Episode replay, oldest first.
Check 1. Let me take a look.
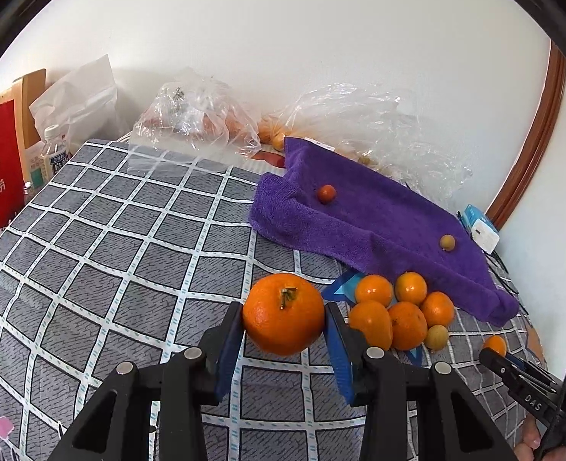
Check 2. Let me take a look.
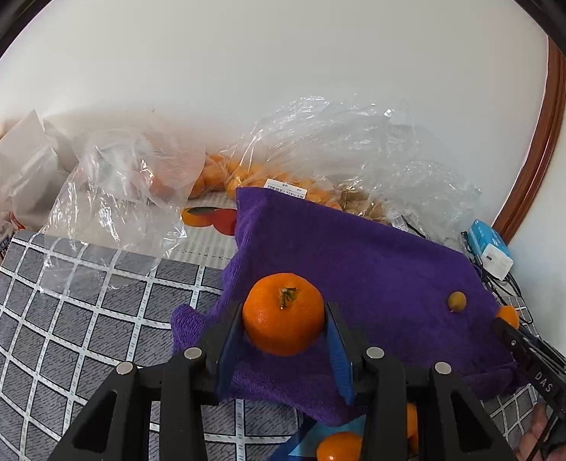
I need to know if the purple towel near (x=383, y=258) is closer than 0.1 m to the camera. Nope.
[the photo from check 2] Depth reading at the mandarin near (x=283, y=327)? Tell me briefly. The mandarin near (x=283, y=327) sits 0.096 m from the camera.
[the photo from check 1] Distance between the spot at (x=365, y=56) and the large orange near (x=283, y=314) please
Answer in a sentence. The 3D distance between the spot at (x=365, y=56) and the large orange near (x=283, y=314) comes to 0.515 m.
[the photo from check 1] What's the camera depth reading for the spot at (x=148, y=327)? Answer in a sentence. The spot at (x=148, y=327) lies at roughly 0.116 m from the camera.
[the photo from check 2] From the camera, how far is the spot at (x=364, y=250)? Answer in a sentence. The camera is separated from the spot at (x=364, y=250) by 0.282 m.
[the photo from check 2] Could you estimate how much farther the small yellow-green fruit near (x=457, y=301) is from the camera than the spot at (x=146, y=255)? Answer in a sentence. How much farther the small yellow-green fruit near (x=457, y=301) is than the spot at (x=146, y=255) from the camera: 0.033 m.
